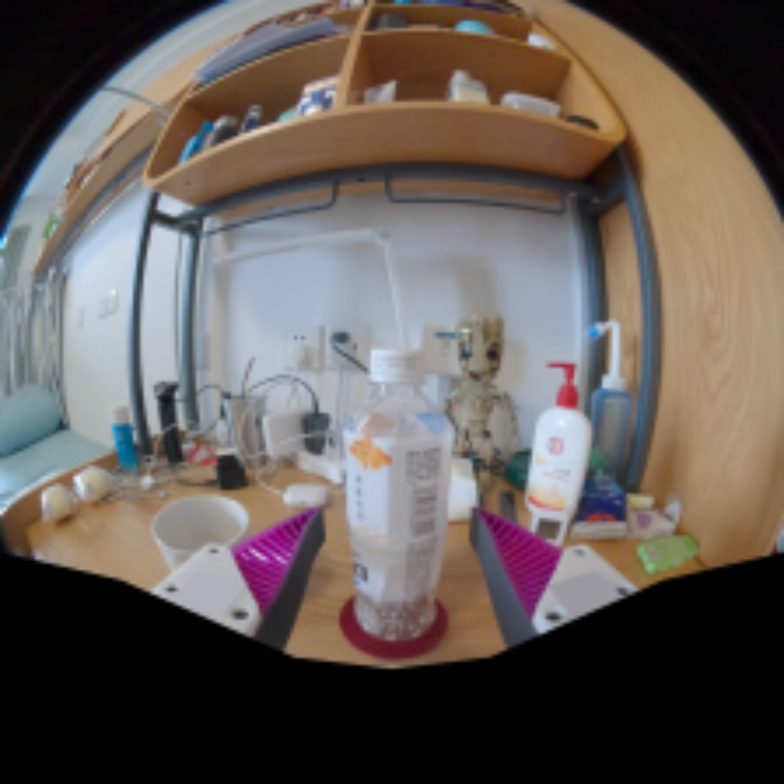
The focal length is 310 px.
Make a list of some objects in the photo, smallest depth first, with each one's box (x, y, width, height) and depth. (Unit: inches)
dark red coaster: [340, 598, 108, 60]; 6.7 in
white cup: [150, 494, 98, 76]; 7.8 in
white pump bottle: [525, 364, 67, 182]; 12.1 in
blue small bottle: [588, 322, 46, 164]; 14.7 in
white power adapter: [284, 483, 45, 25]; 14.8 in
gold robot figurine: [444, 315, 74, 175]; 16.2 in
white power adapter: [262, 410, 46, 48]; 18.7 in

